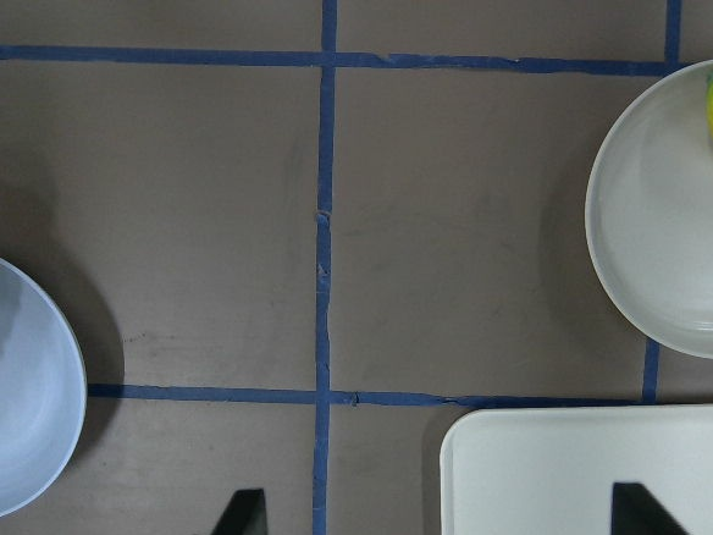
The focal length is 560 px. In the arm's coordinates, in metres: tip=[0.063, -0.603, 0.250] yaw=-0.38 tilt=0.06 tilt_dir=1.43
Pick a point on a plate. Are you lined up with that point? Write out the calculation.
Plate: at (685, 219)
Going straight down, the gripper lands at: (416, 360)
Error right in the picture: about 0.192 m
Error up in the picture: about 0.100 m
Picture right, in the arm's axes = (cos(yaw), sin(yaw)) = (cos(-0.38), sin(-0.38)) = (0.929, -0.371)
Picture up, in the arm's axes = (-sin(yaw), cos(yaw)) = (0.371, 0.929)
Move = error right * picture right + error up * picture up = 0.192 * (0.929, -0.371) + 0.100 * (0.371, 0.929) = (0.215, 0.022) m
New position = tip + move = (0.063, -0.603) + (0.215, 0.022) = (0.278, -0.581) m
Distance to move = sqrt(0.215^2 + 0.022^2) = 0.216 m
Lined up (within 0.02 m)? 0.216 >= 0.02, so no
